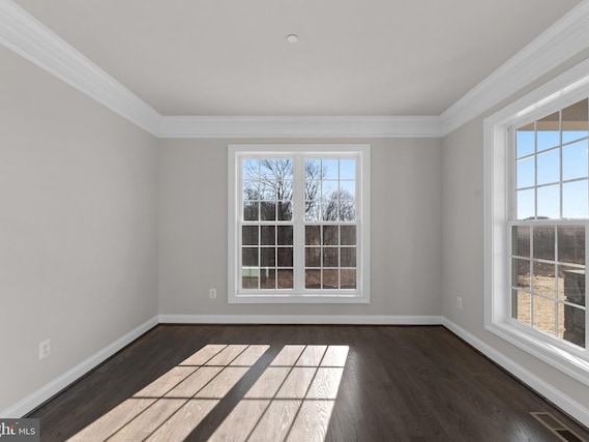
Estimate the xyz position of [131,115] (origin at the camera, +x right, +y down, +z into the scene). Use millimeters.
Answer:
(-1728, -1125, 3756)

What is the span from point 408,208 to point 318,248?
1.26 m

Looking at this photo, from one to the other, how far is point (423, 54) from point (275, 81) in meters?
1.29

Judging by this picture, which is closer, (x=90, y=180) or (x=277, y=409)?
(x=277, y=409)

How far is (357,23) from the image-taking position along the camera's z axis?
7.63 feet

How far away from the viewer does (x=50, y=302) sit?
8.41 feet

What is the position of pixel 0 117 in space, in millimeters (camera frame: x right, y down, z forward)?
(-1777, -627, 2146)

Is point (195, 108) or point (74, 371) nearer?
point (74, 371)

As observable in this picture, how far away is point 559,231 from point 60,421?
3701 mm

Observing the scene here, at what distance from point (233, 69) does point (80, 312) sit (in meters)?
2.40

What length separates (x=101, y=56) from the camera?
2.81m

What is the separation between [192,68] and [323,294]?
9.81ft

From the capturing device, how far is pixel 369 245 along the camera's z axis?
443cm

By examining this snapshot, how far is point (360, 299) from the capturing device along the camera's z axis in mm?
4419

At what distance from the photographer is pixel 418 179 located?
443 centimetres

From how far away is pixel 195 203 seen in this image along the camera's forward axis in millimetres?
4467

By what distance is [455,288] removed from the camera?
404 centimetres

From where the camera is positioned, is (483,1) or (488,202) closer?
(483,1)

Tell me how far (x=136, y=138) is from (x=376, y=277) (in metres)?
3.28

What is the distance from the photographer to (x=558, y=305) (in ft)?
8.57

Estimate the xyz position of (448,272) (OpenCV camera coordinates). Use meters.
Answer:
(1.87, 0.63, 4.23)

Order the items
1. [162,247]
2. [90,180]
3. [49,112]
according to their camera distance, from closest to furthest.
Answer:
[49,112], [90,180], [162,247]

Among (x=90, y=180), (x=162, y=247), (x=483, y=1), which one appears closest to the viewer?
(x=483, y=1)
